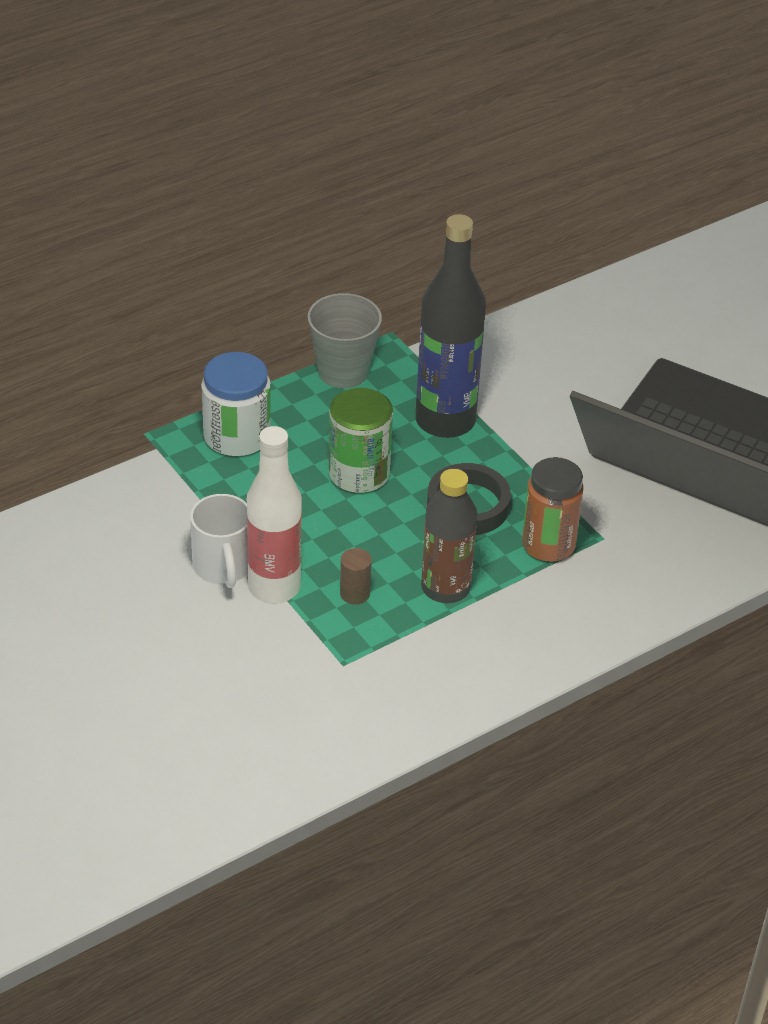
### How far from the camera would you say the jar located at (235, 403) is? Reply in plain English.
It's roughly 2.50 m from the lens.

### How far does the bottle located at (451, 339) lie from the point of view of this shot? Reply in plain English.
About 2.49 m from the camera.

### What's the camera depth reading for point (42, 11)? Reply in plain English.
About 4.84 m.

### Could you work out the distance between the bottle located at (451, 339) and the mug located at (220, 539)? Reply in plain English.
That's roughly 0.37 m.

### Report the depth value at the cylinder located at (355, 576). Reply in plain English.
Depth: 2.37 m.

